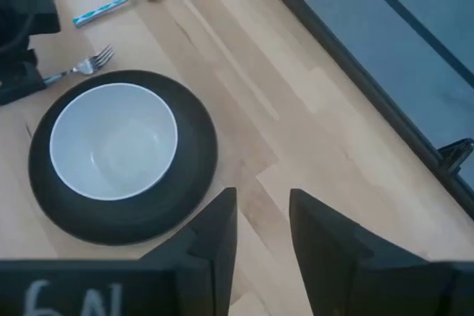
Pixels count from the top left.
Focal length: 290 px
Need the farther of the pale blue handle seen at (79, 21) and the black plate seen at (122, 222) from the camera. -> The pale blue handle.
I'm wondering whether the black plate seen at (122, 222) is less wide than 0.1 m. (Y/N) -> N.
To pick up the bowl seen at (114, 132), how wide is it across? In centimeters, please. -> Roughly 14.9 cm.
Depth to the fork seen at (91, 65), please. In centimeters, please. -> Roughly 45.6 cm.
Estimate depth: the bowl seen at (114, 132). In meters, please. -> Roughly 0.400 m.
